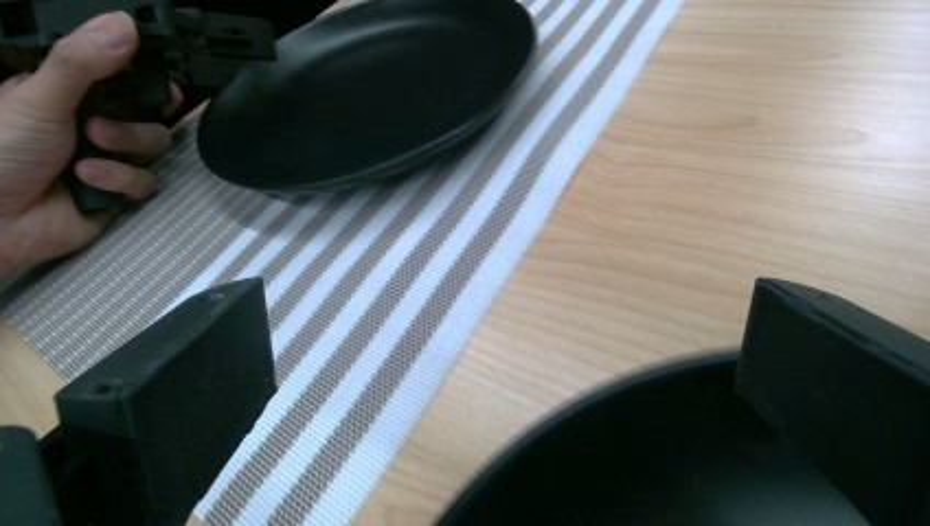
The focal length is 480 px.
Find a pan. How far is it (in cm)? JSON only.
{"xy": [389, 82], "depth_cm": 31.4}
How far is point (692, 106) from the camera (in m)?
0.241
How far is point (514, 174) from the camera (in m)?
0.237
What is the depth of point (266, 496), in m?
0.163
